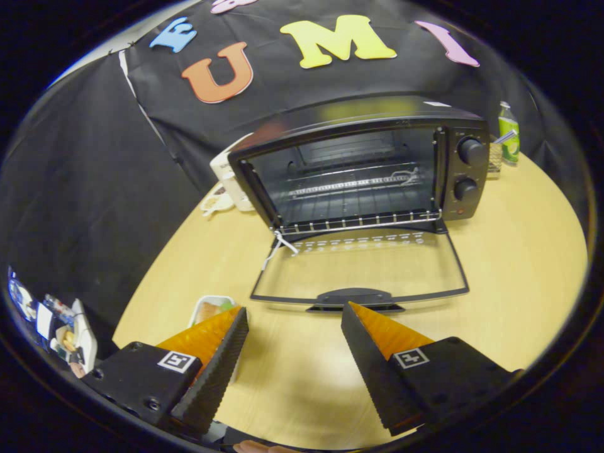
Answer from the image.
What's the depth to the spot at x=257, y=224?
16.5 inches

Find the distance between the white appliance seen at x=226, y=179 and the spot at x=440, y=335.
17.9 inches

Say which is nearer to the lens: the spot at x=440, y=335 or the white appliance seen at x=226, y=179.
The spot at x=440, y=335

